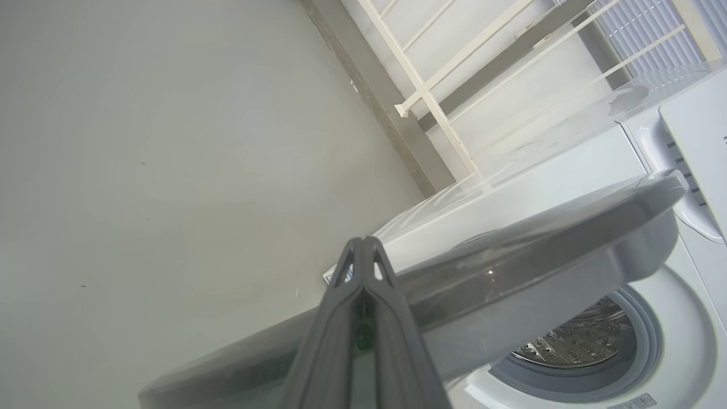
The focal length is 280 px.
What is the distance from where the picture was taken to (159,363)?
1.644ft
